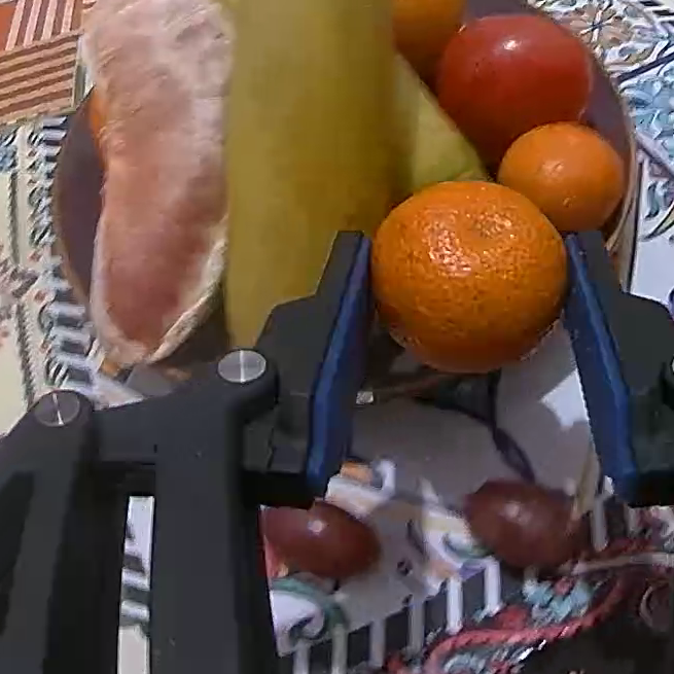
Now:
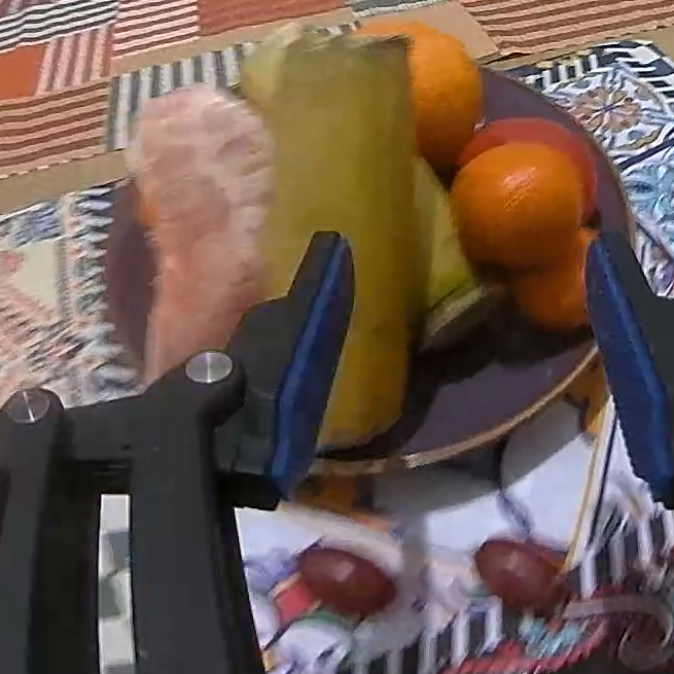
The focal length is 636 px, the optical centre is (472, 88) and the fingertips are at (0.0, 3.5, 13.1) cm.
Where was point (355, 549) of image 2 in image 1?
[333, 499]
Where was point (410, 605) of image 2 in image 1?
[395, 565]
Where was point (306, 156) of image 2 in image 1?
[272, 30]
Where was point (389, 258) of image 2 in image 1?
[364, 137]
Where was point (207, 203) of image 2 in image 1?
[163, 95]
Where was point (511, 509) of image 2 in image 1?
[510, 445]
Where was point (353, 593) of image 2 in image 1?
[330, 552]
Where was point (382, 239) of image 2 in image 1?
[356, 115]
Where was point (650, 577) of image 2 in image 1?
[668, 528]
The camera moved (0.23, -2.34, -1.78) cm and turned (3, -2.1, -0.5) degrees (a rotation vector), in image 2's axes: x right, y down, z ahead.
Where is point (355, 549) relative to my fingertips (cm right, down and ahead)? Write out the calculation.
In image 1: (333, 499)
Lens distortion: too large to triangulate
Depth ~ 14.5 cm
Right of the camera ~ -3.4 cm
Down from the camera ~ 13.3 cm
Offset = (right, down, depth) - fingertips = (-3.4, 13.3, 14.5) - (0.0, 3.5, 13.1) = (-3.4, 9.8, 1.4) cm
Would the fingertips close on that exact spot? no
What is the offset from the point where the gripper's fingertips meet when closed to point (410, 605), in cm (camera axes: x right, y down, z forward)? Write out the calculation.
In image 1: (395, 565)
Lens distortion: too large to triangulate
Depth ~ 13.1 cm
Right of the camera ~ -1.7 cm
Down from the camera ~ 14.3 cm
Offset = (right, down, depth) - fingertips = (-1.7, 14.3, 13.1) - (0.0, 3.5, 13.1) = (-1.7, 10.8, 0.0) cm
Would the fingertips close on that exact spot? no
